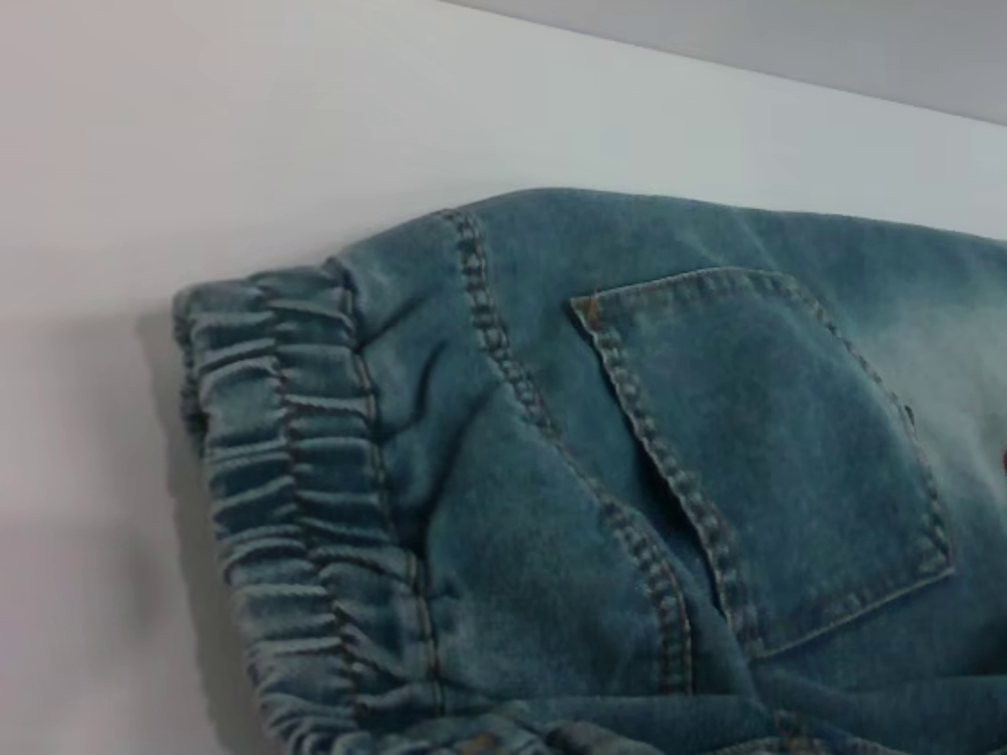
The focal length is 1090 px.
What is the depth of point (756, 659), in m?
0.297
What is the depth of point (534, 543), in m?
0.263
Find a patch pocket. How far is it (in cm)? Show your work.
Pixel: (775, 434)
Endpoints: (695, 271), (865, 613)
Size in pixels = sqrt((865 - 695)**2 + (613 - 271)**2) = 382 px
Real size ~ 12.0 cm
Depth = focal length * real size / size in pixels = 1090 * 12.0 / 382 = 34.2 cm
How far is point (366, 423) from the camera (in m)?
0.265
